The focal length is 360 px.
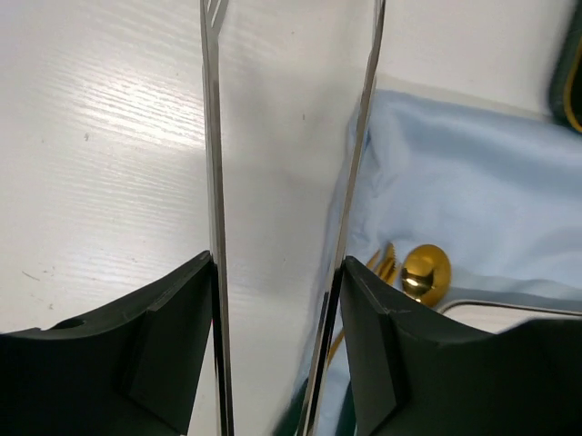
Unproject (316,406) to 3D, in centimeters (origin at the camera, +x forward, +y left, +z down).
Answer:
(28.4, -2.1, 14.8)

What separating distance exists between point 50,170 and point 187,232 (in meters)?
0.089

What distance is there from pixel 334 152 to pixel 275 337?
0.142 metres

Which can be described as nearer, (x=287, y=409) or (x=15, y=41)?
(x=15, y=41)

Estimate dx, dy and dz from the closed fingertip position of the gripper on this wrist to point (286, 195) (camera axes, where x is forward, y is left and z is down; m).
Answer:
(0.091, -0.003, -0.034)

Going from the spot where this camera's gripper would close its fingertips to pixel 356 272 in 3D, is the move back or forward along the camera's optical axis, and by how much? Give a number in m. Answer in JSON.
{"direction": "back", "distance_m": 0.030}

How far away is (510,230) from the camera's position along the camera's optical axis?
0.268 metres

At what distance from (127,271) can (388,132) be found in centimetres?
19.1

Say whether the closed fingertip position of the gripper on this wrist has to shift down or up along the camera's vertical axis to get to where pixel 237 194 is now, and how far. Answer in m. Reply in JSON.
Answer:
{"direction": "up", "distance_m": 0.034}

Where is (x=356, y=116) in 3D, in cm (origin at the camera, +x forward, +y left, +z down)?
(23.2, -4.2, -6.8)

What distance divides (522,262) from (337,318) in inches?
6.01

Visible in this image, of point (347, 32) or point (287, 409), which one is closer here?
point (347, 32)

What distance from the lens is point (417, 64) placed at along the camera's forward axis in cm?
22.9

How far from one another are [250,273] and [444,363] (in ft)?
0.690

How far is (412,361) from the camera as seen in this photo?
2.28 inches

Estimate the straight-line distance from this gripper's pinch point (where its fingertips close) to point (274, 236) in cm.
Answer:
9.7

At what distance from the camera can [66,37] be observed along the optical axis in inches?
7.78

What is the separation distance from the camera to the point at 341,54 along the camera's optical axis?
221 mm

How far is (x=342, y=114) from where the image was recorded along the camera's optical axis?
0.231m

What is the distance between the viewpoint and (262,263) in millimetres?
250

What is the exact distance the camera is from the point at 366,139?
232 mm

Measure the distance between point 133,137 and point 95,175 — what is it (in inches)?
1.33

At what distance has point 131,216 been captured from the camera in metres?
0.228

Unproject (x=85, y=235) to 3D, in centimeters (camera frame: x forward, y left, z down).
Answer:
(22.7, 13.1, 0.9)

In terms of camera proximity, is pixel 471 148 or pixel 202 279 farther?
pixel 471 148

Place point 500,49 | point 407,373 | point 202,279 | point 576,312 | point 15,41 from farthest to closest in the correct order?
point 576,312, point 500,49, point 15,41, point 202,279, point 407,373

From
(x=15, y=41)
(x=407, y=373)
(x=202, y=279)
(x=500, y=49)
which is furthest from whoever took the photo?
(x=500, y=49)
